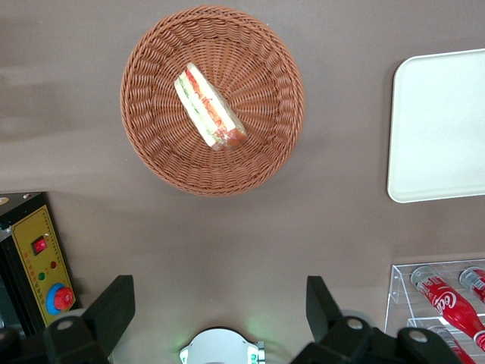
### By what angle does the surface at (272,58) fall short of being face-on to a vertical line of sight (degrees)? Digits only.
65

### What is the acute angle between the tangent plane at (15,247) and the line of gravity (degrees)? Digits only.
7

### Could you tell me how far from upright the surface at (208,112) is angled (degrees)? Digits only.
46

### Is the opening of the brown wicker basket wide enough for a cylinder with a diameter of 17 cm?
yes

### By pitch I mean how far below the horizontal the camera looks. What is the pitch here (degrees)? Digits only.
71

